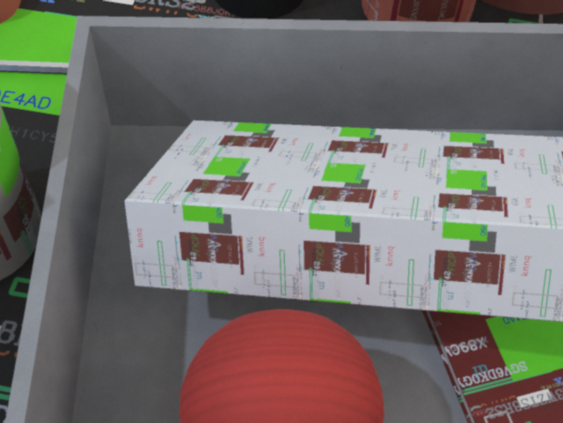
Say the depth of the box at column 364, row 218. Round it. Answer in a sentence.
Relative to the camera, the box at column 364, row 218 sits at a depth of 32 centimeters.
is the camera less than 90 centimeters away from the spot at pixel column 352, row 144
yes
How far from the camera would you say the hex key at column 26, row 67 is? Round it. Answer in a sentence.
The z-distance from the camera to the hex key at column 26, row 67 is 47 centimeters.
Find the real distance, not the image one, between the box at column 364, row 218 and the spot at pixel column 310, row 238. Round it. Answer in a sentence.
The distance of the box at column 364, row 218 from the spot at pixel column 310, row 238 is about 2 centimeters.
Could you figure out which of the spot at pixel column 49, row 311 and the spot at pixel column 522, row 322 is farther away? Answer in a sentence.
Of the two, the spot at pixel column 49, row 311 and the spot at pixel column 522, row 322, the farther is the spot at pixel column 522, row 322.
Estimate the true distance between the hex key at column 26, row 67 and the spot at pixel column 354, row 361. Round it. Answer in a sentence.
Measured point to point, the hex key at column 26, row 67 and the spot at pixel column 354, row 361 are 27 centimeters apart.
From the camera's point of view, is the spot at pixel column 71, row 207 more than 20 centimeters away?
yes
